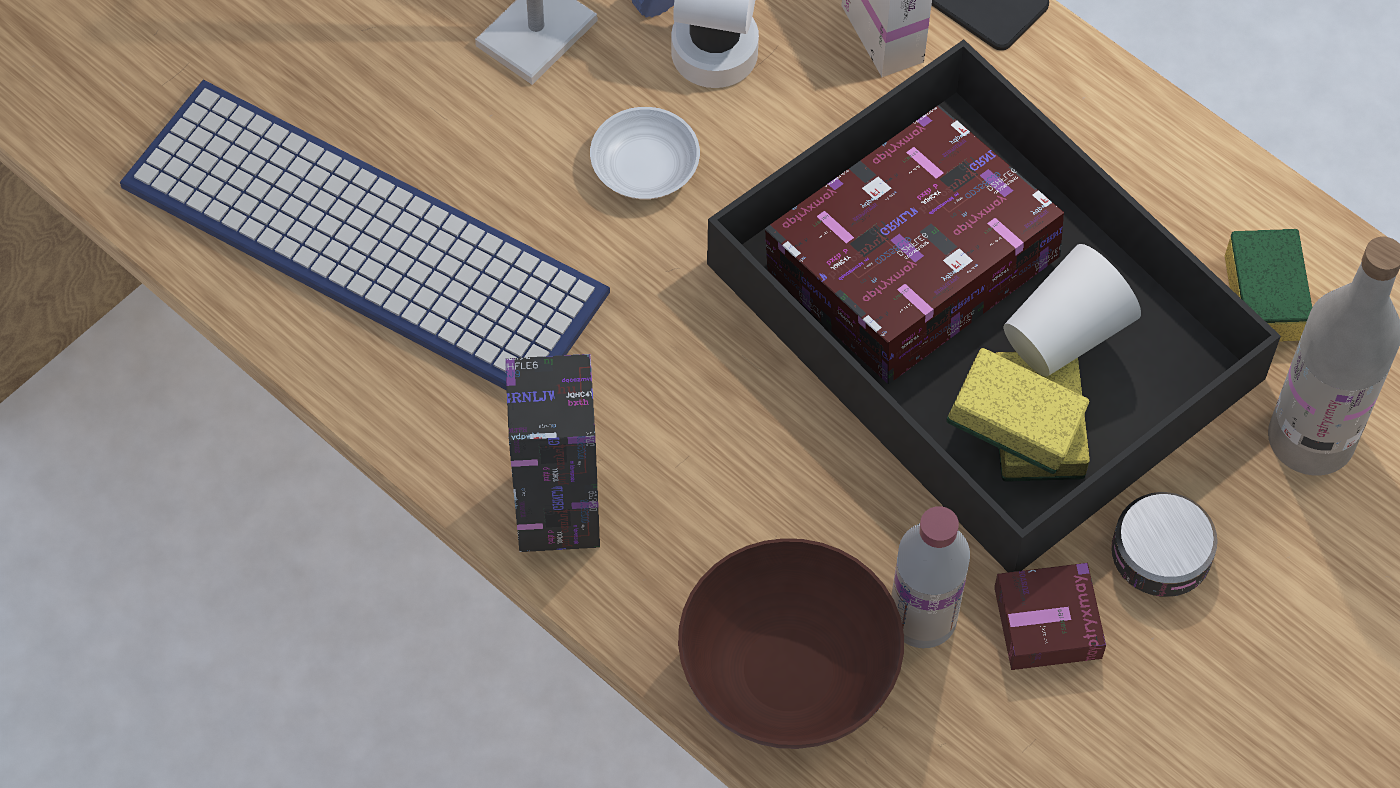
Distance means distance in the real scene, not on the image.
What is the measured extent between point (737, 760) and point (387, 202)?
2.004 feet

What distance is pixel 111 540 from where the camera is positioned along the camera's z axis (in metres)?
3.501

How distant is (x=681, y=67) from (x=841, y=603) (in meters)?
0.559

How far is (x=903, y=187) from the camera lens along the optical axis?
263.5 centimetres

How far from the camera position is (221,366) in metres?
3.615

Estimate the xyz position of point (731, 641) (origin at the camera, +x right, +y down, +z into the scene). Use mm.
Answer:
(26, 205, 2492)

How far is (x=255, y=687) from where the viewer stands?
341.3cm

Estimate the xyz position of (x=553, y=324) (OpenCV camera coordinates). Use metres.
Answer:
(-0.128, -0.061, 2.628)

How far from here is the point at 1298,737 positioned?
2.465 metres

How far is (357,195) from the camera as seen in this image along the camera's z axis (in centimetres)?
269.0

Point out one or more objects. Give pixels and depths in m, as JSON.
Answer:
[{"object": "bowl", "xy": [791, 643], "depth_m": 2.497}, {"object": "sponge", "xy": [1271, 278], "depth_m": 2.631}]

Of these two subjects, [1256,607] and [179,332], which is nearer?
[1256,607]

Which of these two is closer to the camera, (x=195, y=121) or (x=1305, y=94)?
(x=195, y=121)

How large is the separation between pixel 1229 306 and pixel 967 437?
25.2 cm

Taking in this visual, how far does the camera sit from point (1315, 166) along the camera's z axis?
3.771m

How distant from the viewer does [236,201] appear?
268.9 cm

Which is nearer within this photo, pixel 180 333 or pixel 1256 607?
pixel 1256 607

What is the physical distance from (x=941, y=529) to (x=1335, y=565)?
1.291ft
